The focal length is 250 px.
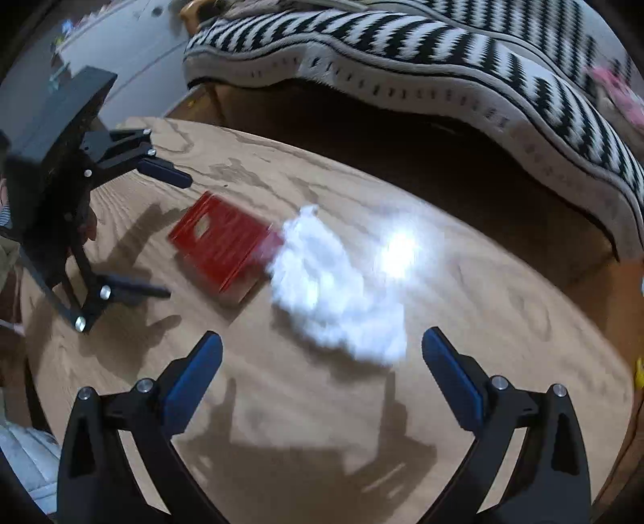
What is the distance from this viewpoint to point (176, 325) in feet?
0.52

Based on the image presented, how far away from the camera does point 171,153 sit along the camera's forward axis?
0.757 feet

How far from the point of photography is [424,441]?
116 millimetres

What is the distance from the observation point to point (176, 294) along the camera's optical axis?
16.7 centimetres

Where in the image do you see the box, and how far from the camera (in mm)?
[225,246], 151 mm

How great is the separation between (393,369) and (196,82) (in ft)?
3.27

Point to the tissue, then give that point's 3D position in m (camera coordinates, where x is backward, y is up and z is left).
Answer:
[334, 286], at (-0.141, -0.013, -0.007)

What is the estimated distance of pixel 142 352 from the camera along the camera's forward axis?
0.15 metres

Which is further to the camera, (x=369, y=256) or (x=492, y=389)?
(x=369, y=256)

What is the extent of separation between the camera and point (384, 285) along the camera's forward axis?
0.509 ft

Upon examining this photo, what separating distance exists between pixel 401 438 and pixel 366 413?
29 millimetres

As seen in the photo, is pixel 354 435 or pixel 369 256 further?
pixel 369 256

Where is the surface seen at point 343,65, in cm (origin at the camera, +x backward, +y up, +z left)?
(-40.8, 43.1, -4.6)

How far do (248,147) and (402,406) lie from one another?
0.817ft

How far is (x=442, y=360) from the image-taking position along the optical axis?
0.09 metres

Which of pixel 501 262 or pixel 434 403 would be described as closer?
pixel 434 403

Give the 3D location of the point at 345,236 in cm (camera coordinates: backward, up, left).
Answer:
(-17.0, 2.0, -1.5)

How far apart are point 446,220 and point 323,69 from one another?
0.50m

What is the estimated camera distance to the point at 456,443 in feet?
0.37
